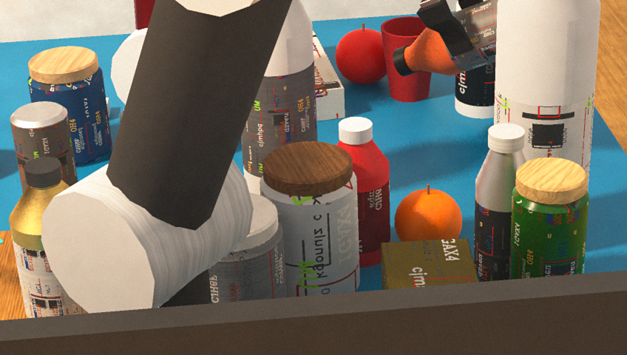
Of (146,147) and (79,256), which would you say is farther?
(79,256)

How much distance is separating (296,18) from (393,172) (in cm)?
23.0

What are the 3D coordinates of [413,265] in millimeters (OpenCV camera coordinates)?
(80, 71, 1001)

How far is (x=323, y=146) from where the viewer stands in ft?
3.558

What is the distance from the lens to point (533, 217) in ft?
3.186

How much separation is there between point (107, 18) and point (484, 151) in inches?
23.71

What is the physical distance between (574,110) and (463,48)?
17.6 cm

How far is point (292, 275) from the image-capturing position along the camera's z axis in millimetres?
1073

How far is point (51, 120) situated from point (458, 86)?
0.490 meters

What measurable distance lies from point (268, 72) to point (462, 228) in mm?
240

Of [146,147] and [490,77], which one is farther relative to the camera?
[490,77]

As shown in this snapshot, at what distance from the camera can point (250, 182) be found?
1.242 m

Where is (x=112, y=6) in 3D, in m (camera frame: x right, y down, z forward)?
(-0.271, -0.230, 1.675)

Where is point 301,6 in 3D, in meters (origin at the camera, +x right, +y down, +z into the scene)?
(-0.011, -0.161, 1.172)

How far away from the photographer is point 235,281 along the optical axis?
99.3cm

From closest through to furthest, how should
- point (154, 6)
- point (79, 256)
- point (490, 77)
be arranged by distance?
point (154, 6), point (79, 256), point (490, 77)

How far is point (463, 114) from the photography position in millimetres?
1424

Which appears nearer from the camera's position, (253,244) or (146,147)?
(146,147)

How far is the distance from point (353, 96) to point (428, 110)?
0.318ft

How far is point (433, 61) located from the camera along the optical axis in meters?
1.253

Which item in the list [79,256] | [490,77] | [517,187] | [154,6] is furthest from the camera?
[490,77]

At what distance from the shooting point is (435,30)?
1.218m

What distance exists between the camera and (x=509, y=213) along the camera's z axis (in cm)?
104.3
